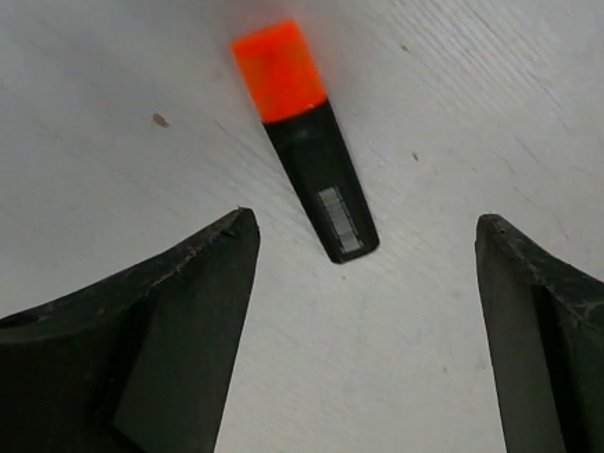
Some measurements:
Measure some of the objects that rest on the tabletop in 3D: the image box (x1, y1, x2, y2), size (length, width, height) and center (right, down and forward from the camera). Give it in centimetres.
- orange and black highlighter: [232, 19, 379, 263]; [10.1, 2.6, 1.7]; [0.5, -3.1, 22.1] cm

